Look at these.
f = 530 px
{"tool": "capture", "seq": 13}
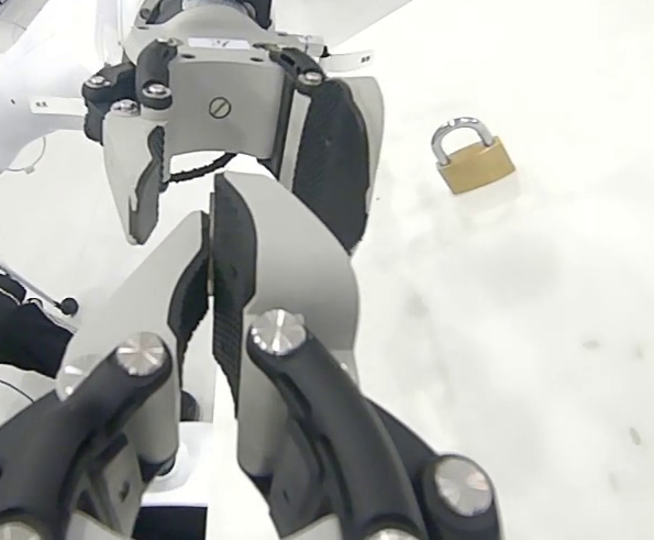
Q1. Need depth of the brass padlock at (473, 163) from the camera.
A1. 15.7 inches

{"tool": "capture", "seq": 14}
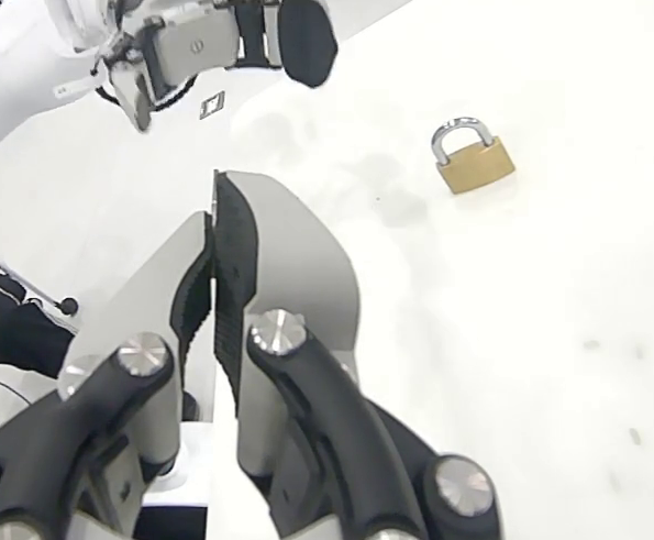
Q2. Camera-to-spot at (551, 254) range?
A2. 14.1 inches

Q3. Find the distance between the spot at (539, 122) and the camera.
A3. 16.2 inches

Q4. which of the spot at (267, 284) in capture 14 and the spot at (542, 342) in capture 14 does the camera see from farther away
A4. The spot at (542, 342) in capture 14

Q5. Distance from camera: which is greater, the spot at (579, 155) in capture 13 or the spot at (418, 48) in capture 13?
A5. The spot at (418, 48) in capture 13

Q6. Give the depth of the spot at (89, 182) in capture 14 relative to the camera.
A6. 87.8 inches

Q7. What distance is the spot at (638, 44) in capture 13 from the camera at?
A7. 15.9 inches

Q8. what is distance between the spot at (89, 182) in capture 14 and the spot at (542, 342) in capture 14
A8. 89.1 inches

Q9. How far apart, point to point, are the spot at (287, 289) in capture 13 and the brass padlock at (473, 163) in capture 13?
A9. 12.9 inches

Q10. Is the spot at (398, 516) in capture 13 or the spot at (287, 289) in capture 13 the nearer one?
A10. The spot at (398, 516) in capture 13

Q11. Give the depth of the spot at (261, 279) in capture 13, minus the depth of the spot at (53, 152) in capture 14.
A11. -101.1 inches

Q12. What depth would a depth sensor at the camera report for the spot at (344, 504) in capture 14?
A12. 2.9 inches

